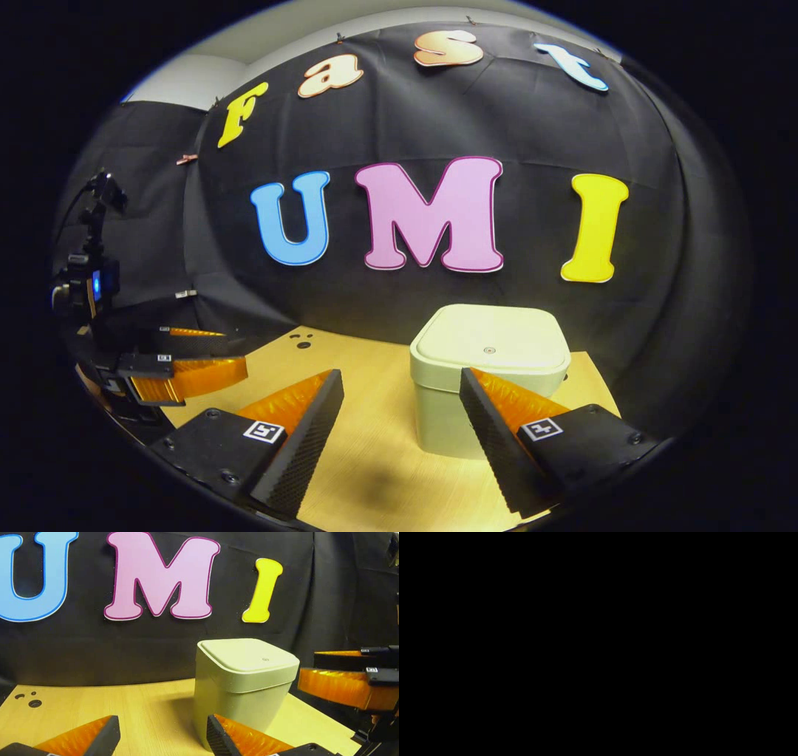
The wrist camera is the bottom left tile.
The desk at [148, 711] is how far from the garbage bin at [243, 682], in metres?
0.376 metres.

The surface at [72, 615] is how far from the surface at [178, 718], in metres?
0.481 metres.

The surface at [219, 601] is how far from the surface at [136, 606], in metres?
0.277 metres.

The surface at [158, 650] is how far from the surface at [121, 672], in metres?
0.169 metres.

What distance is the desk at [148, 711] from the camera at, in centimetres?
56.1 centimetres.

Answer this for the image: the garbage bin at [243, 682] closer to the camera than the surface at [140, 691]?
Yes.

